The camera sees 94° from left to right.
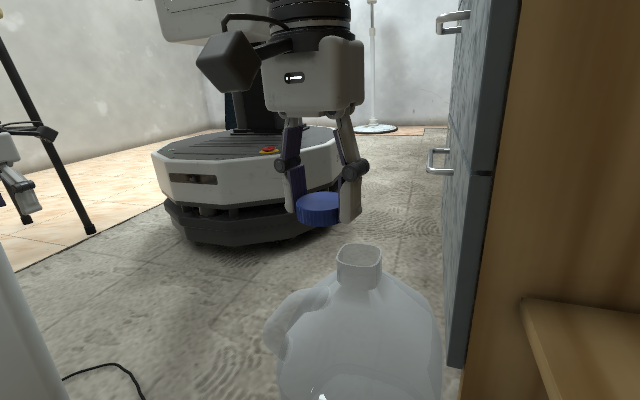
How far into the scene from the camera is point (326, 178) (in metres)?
0.79

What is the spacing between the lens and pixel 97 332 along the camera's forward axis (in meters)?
0.55

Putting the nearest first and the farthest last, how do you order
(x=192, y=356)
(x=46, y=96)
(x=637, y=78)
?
(x=637, y=78)
(x=192, y=356)
(x=46, y=96)

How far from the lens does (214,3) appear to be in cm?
67.0

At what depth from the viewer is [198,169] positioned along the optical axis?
68.1cm

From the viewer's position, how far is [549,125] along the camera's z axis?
0.23 meters

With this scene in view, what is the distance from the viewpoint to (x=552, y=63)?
8.47 inches

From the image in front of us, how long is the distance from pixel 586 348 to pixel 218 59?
12.83 inches

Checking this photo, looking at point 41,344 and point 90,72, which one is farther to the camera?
point 90,72

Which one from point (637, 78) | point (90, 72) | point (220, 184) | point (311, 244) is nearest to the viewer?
point (637, 78)

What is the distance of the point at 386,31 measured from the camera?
2370 millimetres

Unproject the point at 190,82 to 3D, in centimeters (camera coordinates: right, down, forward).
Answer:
(-127.9, -116.0, 294.2)

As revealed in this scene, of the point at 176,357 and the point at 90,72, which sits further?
the point at 90,72

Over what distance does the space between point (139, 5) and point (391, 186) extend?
2.59 m

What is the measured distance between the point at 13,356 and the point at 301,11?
338mm

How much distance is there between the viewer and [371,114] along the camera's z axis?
7.928 feet

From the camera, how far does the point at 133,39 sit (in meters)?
2.36

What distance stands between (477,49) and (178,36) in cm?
72.3

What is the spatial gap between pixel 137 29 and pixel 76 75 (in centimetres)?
67.7

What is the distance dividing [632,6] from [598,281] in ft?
0.69

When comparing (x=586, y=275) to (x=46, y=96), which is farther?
(x=46, y=96)

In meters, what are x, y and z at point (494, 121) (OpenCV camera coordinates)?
(0.142, -0.064, 0.242)

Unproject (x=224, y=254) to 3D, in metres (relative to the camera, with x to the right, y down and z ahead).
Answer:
(-0.251, 0.143, 0.783)
